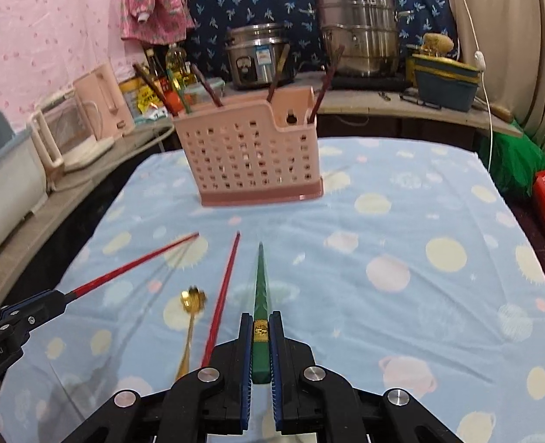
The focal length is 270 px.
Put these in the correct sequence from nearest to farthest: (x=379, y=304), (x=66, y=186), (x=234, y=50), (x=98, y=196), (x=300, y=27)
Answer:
(x=379, y=304)
(x=66, y=186)
(x=98, y=196)
(x=234, y=50)
(x=300, y=27)

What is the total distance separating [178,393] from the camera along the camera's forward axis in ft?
0.188

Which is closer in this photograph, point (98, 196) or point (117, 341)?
point (117, 341)

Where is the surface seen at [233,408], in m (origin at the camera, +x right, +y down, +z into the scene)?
(-0.010, 0.049, 0.059)

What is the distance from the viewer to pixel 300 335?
0.721 feet

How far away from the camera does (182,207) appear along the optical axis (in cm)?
42.4

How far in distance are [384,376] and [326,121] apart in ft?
2.317

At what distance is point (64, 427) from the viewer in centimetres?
15.1

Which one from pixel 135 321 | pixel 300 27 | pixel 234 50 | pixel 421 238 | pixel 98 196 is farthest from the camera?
pixel 300 27

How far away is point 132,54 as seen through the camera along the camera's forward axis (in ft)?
3.156

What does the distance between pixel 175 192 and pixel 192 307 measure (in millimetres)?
277

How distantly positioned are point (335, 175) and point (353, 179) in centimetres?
3.1

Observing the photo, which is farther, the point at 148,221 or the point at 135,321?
the point at 148,221

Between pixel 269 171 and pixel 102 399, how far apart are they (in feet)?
1.112

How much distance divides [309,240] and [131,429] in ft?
0.926

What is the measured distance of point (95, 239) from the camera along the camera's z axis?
0.407 meters

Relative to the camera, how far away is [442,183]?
0.367m

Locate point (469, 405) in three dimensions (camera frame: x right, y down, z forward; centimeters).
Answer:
(16.2, 13.8, 13.4)

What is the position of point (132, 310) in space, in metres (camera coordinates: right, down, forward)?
(-0.163, 0.099, 0.270)

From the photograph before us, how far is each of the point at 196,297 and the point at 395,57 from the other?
92.8cm

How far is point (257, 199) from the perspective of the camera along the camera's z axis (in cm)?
39.2

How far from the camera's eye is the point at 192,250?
0.335 meters
